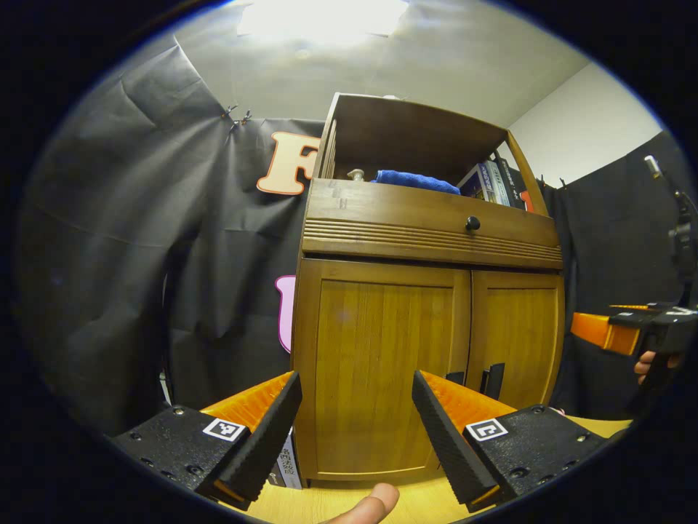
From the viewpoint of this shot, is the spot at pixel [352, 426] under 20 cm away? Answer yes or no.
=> no
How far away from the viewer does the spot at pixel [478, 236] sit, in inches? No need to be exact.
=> I'd say 14 in.
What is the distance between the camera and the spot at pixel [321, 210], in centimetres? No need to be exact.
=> Depth: 34 cm.
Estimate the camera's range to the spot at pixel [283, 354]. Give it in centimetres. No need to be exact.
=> About 63 cm from the camera.
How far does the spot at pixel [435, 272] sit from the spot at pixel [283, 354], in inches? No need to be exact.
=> Best guess: 21 in.
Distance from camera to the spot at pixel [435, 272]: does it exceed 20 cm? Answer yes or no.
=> yes
